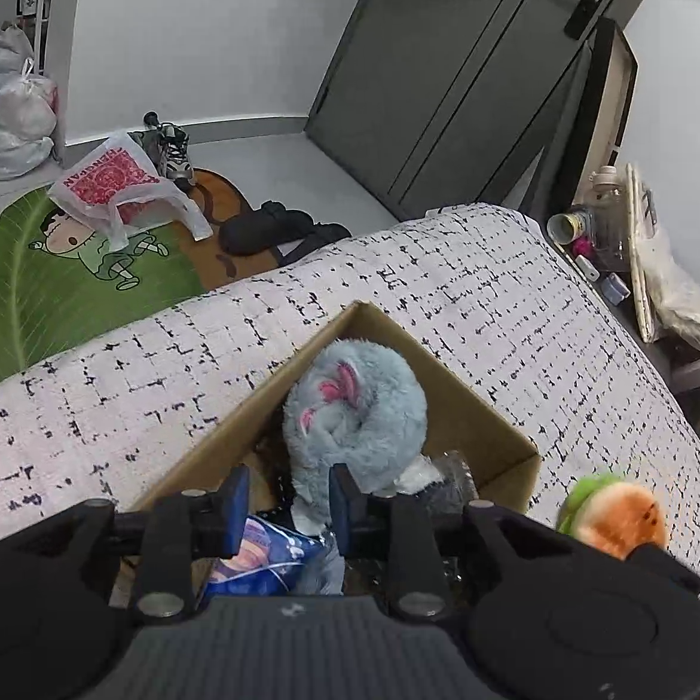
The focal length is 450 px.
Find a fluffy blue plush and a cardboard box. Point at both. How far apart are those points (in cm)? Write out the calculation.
Fluffy blue plush: pixel (355, 411), depth ≈ 24.1 cm
Cardboard box: pixel (468, 411), depth ≈ 26.1 cm
Gap in the image plane ≈ 7.5 cm
Depth gap = 26.1 - 24.1 = 2.0 cm
Straight-line distance = √(gap in the image plane² + depth gap²) = √(7.5² + 2.0²) = 7.8 cm
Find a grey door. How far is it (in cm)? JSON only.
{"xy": [445, 78], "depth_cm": 106.3}
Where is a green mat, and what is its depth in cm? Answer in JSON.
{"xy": [69, 269], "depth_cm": 86.7}
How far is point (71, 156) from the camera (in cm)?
102.2
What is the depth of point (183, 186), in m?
1.075
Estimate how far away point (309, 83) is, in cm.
136.0
